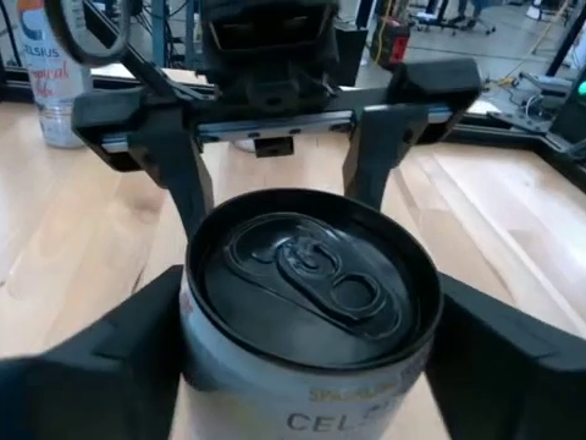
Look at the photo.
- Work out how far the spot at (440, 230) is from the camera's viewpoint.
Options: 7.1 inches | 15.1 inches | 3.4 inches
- 15.1 inches
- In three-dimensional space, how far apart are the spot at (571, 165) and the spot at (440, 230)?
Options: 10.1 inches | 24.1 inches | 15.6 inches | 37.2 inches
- 10.1 inches
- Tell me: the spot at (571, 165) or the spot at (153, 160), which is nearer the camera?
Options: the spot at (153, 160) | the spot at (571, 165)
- the spot at (153, 160)
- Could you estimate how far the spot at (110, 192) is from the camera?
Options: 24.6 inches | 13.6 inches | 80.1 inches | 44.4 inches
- 13.6 inches
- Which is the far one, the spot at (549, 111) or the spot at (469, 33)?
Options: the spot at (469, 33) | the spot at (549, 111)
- the spot at (469, 33)
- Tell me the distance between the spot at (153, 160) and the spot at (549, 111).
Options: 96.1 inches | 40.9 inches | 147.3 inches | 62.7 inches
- 147.3 inches
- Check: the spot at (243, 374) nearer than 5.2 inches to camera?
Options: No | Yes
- Yes
